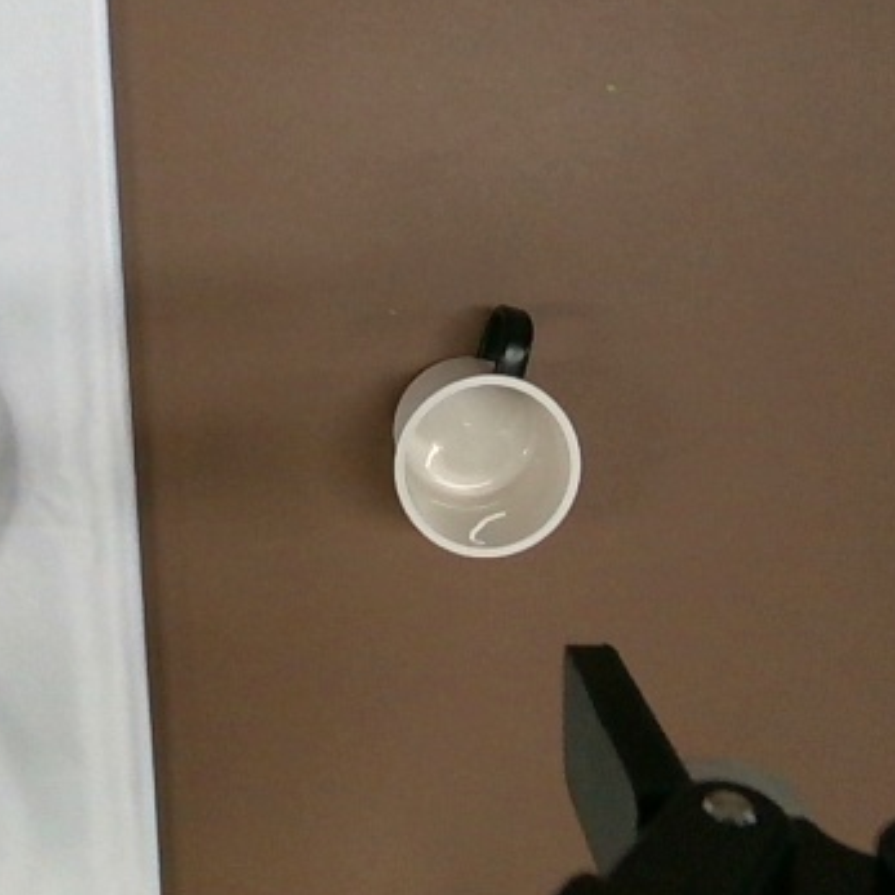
[request] how far do I still have to push forward to be even with the cup near x=488, y=455
[reply] 416 mm from the fingertips.
[request] sideways offset the cup near x=488, y=455 vs gripper
[reply] Just about 104 mm right.
